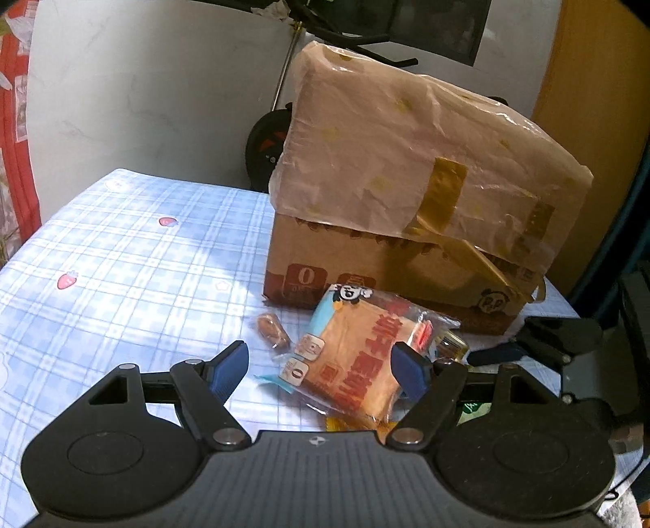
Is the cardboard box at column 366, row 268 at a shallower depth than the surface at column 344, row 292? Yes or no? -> No.
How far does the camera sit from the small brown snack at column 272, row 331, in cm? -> 24.4
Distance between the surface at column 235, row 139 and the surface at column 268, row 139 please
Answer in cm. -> 20.2
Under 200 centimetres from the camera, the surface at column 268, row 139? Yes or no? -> Yes.
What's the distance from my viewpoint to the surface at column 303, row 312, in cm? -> 28.6
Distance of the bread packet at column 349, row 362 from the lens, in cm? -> 18.6
